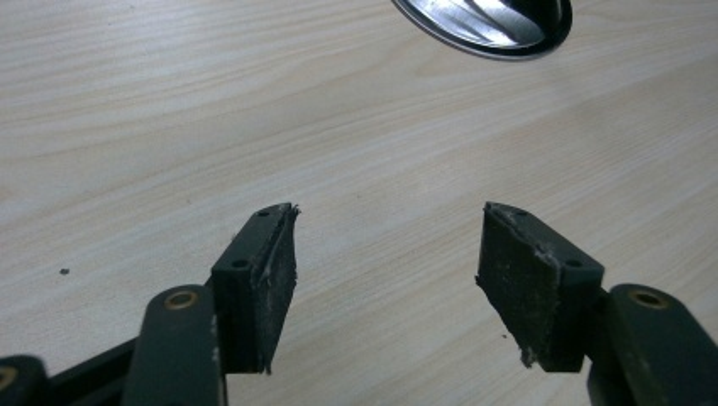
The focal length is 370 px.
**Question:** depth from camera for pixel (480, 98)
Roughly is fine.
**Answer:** 22 centimeters.

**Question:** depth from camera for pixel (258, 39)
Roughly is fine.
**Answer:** 20 centimeters.

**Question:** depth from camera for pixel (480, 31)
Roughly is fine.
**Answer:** 24 centimeters.

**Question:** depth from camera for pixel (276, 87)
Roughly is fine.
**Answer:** 19 centimeters.

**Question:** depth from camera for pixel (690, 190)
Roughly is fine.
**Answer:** 23 centimeters.

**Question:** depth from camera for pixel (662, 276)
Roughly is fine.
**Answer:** 20 centimeters.

